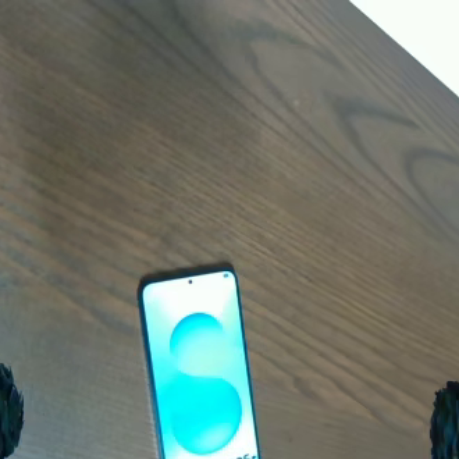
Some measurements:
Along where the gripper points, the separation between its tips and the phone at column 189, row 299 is 20.4 centimetres.
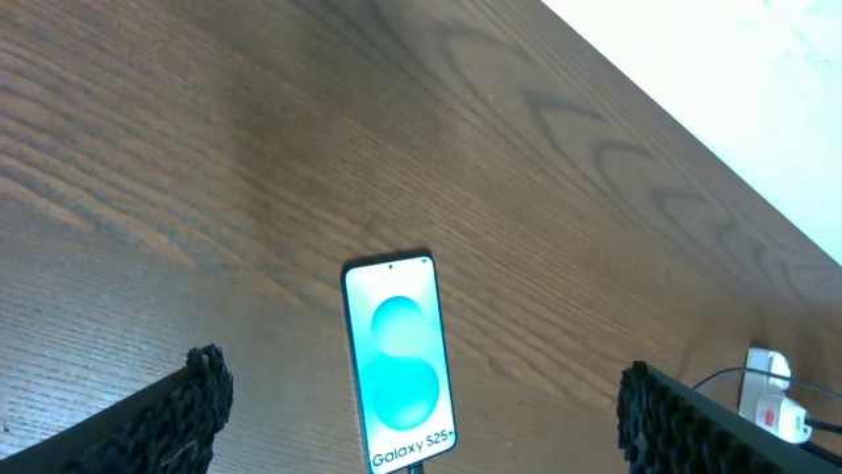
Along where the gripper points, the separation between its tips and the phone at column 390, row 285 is 20.3 centimetres.
